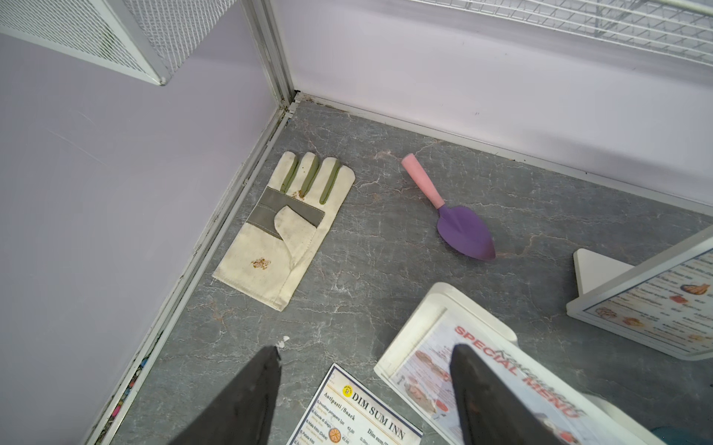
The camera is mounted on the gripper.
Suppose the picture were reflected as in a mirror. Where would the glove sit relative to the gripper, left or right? right
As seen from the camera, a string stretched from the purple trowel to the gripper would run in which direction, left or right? left
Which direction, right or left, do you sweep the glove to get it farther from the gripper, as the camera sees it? left
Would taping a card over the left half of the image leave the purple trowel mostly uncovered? yes
